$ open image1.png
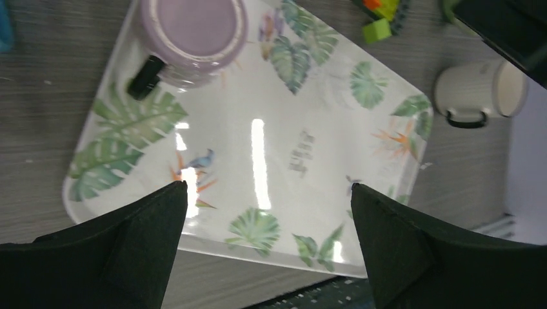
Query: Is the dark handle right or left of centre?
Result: left
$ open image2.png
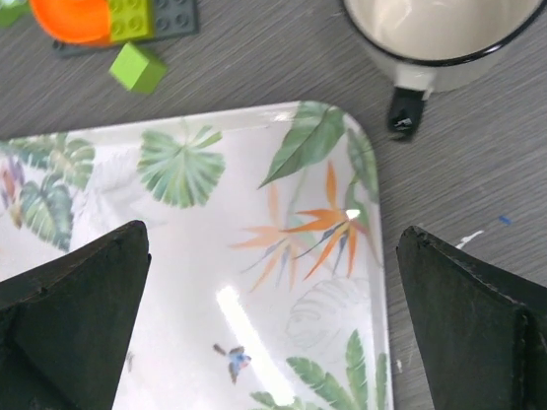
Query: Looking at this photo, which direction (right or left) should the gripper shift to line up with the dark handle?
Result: right
